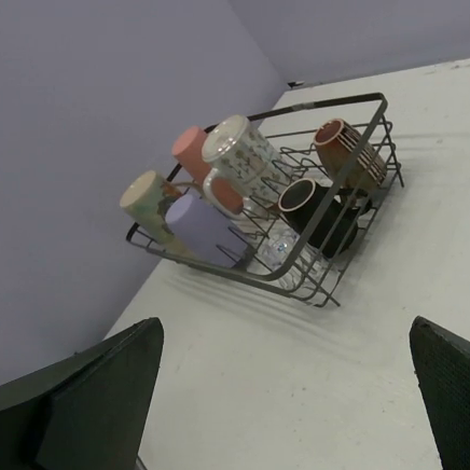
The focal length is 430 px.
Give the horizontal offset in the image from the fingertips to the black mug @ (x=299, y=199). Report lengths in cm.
1.3 right
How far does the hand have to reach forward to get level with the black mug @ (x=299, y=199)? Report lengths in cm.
26.6
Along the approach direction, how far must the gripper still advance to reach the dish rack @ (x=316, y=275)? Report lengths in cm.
20.5
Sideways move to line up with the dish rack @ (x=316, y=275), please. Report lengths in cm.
3.2 right
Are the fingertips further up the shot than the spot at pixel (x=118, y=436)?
yes
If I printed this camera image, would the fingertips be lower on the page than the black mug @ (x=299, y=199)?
yes
